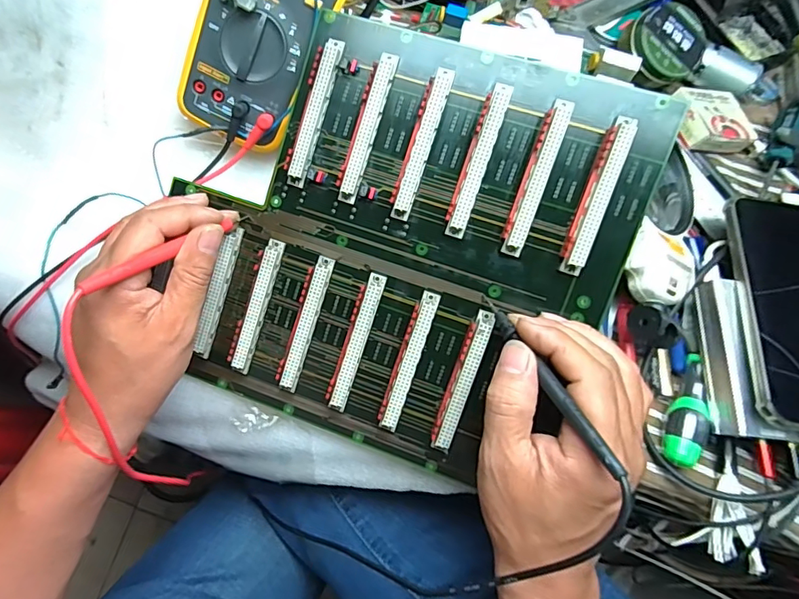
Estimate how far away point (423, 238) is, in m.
0.29
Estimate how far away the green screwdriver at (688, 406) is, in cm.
33.3
